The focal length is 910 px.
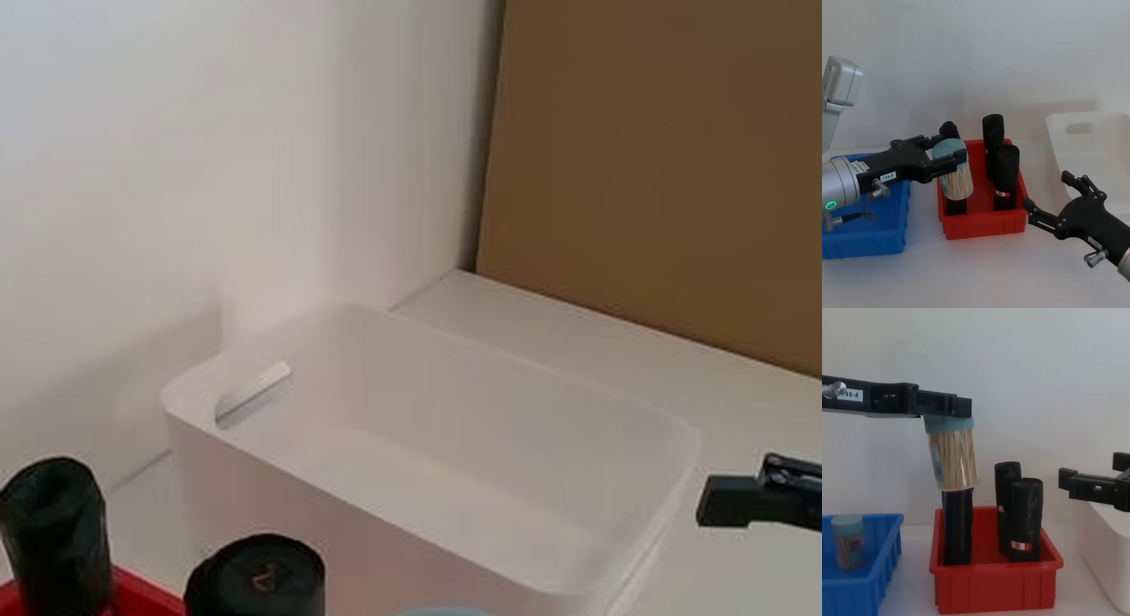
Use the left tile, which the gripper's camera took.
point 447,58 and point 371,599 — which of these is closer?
point 371,599

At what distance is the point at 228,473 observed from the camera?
52.2cm

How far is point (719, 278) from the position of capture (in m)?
0.87

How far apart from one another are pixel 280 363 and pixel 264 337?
2.5 centimetres

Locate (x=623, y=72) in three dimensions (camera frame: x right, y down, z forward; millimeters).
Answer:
(198, -218, 858)

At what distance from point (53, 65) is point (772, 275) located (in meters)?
0.64

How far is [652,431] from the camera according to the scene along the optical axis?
1.893 feet

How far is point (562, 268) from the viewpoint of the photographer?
94.7 cm

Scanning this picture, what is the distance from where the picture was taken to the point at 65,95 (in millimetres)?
525

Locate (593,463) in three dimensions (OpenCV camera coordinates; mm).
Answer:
(125, 107, 612)

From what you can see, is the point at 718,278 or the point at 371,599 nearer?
the point at 371,599

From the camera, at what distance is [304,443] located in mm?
687

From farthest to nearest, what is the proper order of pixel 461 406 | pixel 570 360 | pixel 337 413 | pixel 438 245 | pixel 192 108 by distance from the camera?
1. pixel 438 245
2. pixel 570 360
3. pixel 337 413
4. pixel 461 406
5. pixel 192 108

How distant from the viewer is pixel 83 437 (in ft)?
1.99

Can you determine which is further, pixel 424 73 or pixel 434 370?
pixel 424 73

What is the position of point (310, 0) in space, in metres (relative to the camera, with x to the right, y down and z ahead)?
(-0.075, -0.227, 0.689)

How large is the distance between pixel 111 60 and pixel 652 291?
0.57m

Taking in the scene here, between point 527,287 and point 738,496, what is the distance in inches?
26.41

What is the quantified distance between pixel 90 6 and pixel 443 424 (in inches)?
14.22

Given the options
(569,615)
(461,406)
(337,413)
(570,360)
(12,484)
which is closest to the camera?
(12,484)

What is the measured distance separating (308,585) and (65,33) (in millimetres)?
346

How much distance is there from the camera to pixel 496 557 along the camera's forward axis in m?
0.60

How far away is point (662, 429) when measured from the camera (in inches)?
22.43
